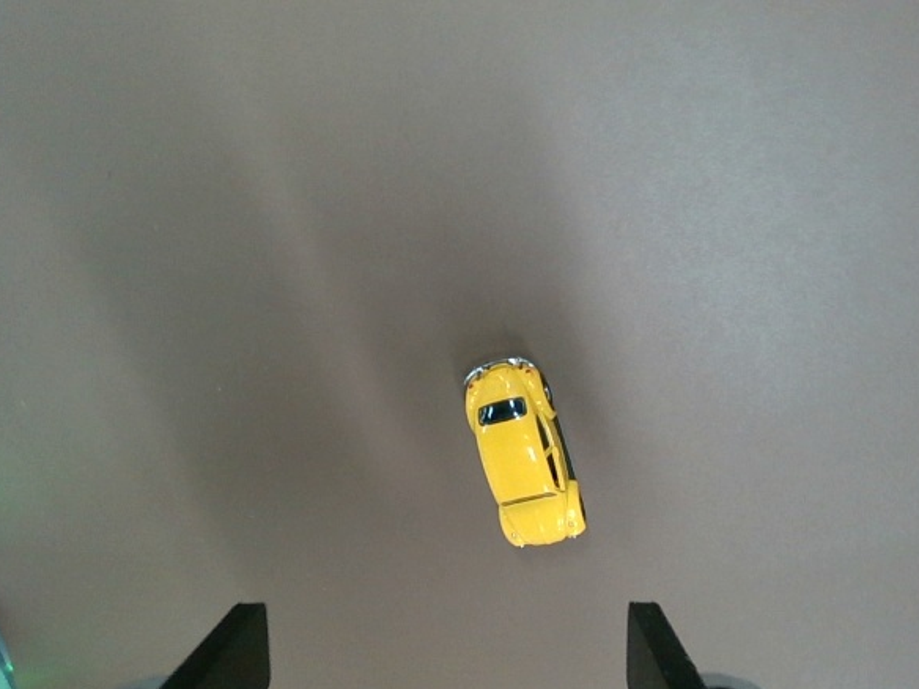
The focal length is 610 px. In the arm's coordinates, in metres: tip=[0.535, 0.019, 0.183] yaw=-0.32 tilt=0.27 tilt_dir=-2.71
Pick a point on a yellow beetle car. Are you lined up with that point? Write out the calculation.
Yellow beetle car: at (509, 401)
Spot straight below the gripper: (527, 423)
Error right in the picture ≈ -0.011 m
Error up in the picture ≈ 0.010 m
Picture right, in the arm's axes = (cos(yaw), sin(yaw)) = (cos(-0.32), sin(-0.32)) = (0.949, -0.315)
Picture up, in the arm's axes = (-sin(yaw), cos(yaw)) = (0.315, 0.949)
Move = error right × picture right + error up × picture up = -0.011 × (0.949, -0.315) + 0.010 × (0.315, 0.949) = (-0.007, 0.013) m
Goal = tip + move = (0.535, 0.019) + (-0.007, 0.013) = (0.528, 0.032) m
Distance to move = √((-0.007)² + 0.013²) = 0.015 m
Lined up (within 0.02 m)? 0.015 < 0.02, so yes
